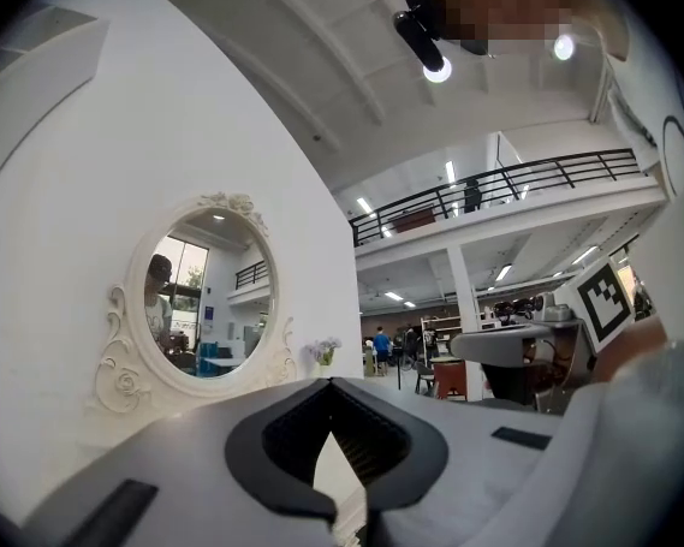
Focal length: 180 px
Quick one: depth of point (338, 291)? 119.9 centimetres.
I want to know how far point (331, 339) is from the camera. 76.1 centimetres.
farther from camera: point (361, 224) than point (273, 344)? Yes.
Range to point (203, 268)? 52.3 centimetres.
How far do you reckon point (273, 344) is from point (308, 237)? 63.6 centimetres.
